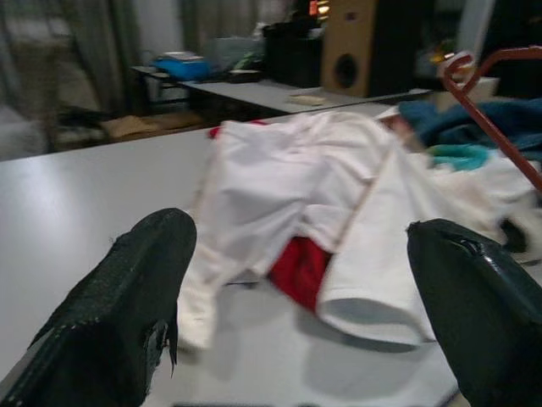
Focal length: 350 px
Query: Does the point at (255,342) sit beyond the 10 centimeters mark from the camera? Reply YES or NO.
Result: YES
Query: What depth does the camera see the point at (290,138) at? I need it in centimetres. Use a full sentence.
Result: The point at (290,138) has a depth from the camera of 34.0 centimeters.
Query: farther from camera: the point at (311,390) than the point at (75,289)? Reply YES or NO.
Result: YES
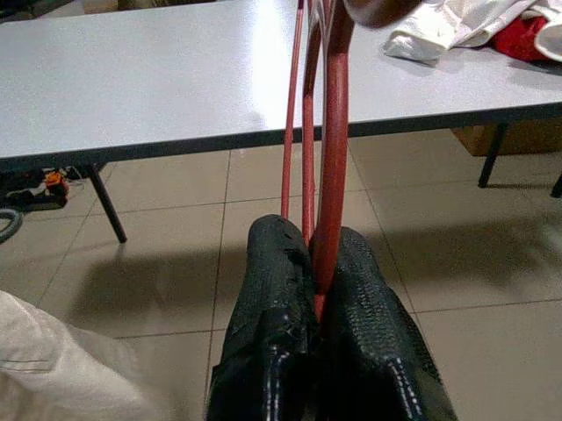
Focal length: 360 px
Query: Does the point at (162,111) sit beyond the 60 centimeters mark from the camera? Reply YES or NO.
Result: NO
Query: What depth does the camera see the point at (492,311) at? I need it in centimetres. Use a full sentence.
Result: The point at (492,311) has a depth from the camera of 92.1 centimeters.
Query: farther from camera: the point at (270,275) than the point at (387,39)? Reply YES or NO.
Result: NO
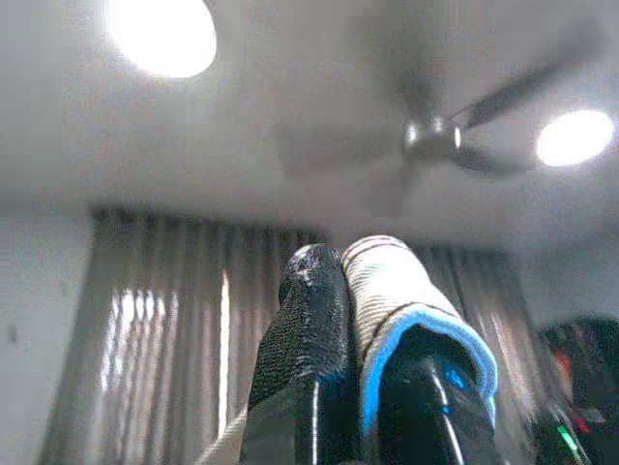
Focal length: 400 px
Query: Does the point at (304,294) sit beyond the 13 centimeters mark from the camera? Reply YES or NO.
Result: NO
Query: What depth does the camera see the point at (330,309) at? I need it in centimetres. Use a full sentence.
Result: The point at (330,309) has a depth from the camera of 6.8 centimeters.
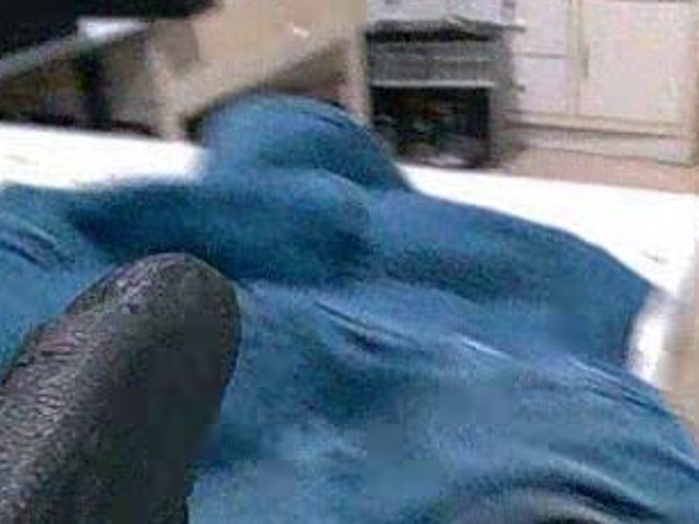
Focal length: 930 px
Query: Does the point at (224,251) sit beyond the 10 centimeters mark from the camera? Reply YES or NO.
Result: YES
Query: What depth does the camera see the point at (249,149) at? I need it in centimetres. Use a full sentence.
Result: The point at (249,149) has a depth from the camera of 37.1 centimeters.
